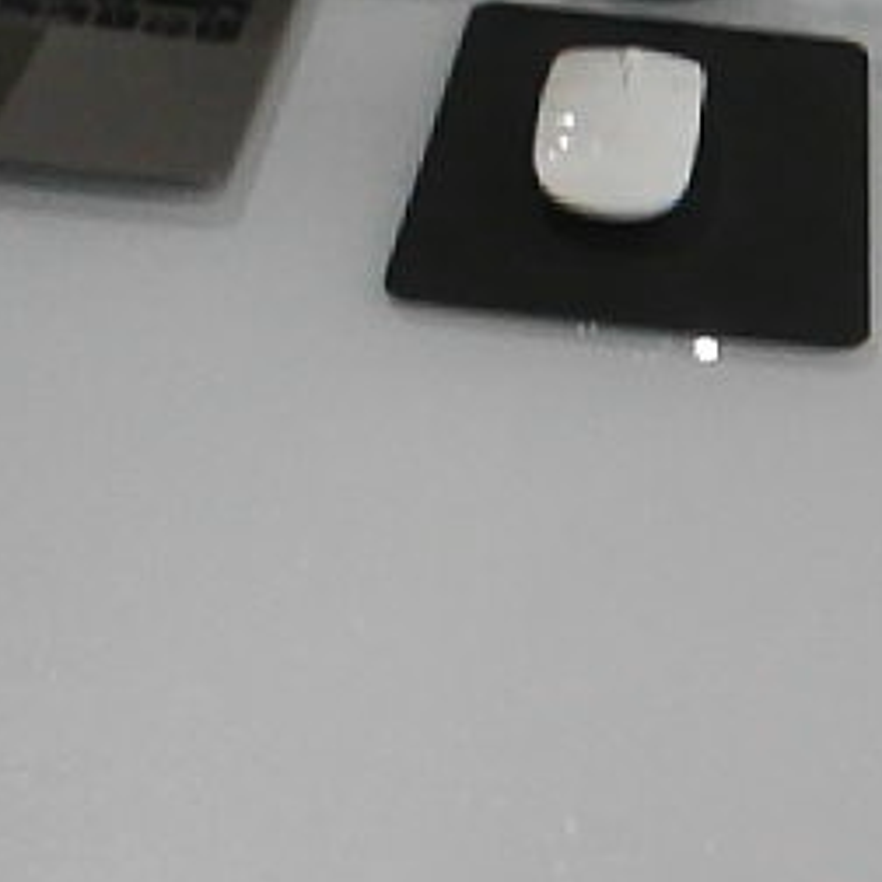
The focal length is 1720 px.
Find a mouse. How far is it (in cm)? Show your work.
Position in the image: (617, 120)
Edges: (536, 121), (695, 144)
Span in pixels = sqrt((695 - 536)^2 + (144 - 121)^2) = 161 px
Physical span ≈ 5.8 cm
Depth = focal length * physical span / span in pixels = 1720 * 5.8 / 161 = 62.0 cm
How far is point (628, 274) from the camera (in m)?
0.589
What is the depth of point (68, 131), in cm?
61.1
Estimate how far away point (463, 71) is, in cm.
67.5
